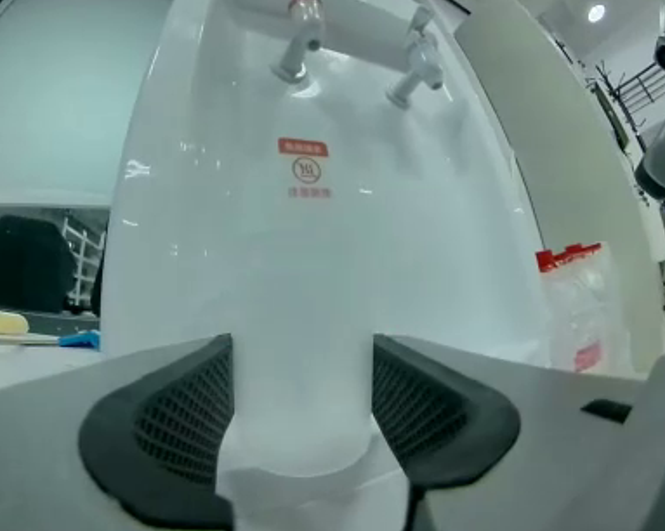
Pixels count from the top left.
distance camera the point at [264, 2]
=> 5.8 inches
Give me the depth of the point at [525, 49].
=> 32.8 inches
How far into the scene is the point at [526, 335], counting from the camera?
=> 6.5 inches
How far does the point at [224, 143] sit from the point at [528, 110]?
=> 54.7 inches
